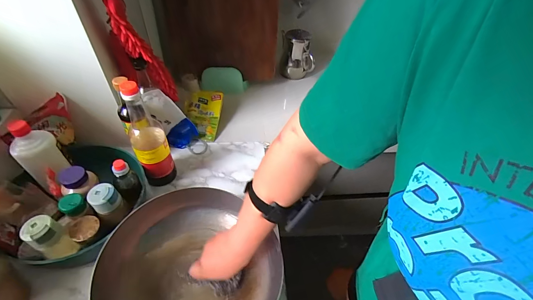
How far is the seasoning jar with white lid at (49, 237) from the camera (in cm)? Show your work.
Edges: (26, 221), (71, 254)
Real span ≈ 10.5 cm
Span in pixels = sqrt((71 - 26)^2 + (254 - 221)^2) = 56 px
Focal length ≈ 270 px
Distance from the camera = focal length * real span / span in pixels = 270 * 10.5 / 56 = 50.6 cm
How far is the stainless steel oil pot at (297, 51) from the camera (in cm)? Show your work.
Edges: (297, 28), (297, 79)
Real span ≈ 20.0 cm
Span in pixels = 79 - 28 = 51 px
Distance from the camera = focal length * real span / span in pixels = 270 * 20.0 / 51 = 105.9 cm
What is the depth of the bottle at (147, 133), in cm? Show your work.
Edges: (129, 80), (163, 185)
Real span ≈ 25.6 cm
Span in pixels = sqrt((163 - 129)^2 + (185 - 80)^2) = 110 px
Distance from the camera = focal length * real span / span in pixels = 270 * 25.6 / 110 = 62.8 cm
